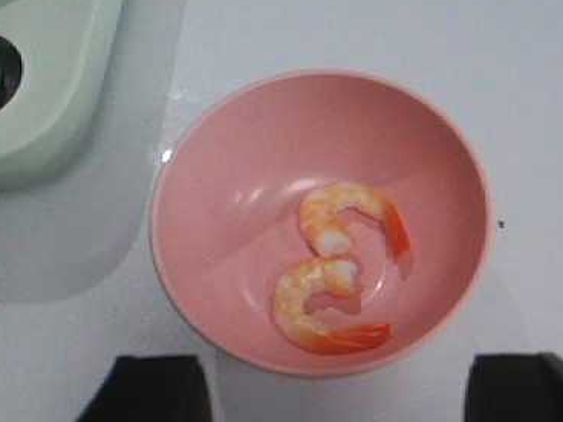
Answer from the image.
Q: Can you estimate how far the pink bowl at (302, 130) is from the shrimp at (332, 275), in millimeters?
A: 67 millimeters
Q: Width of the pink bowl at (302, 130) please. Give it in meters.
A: 0.133 meters
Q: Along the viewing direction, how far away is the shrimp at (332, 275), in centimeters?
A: 32.8 centimeters
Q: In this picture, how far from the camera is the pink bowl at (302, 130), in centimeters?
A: 33.9 centimeters
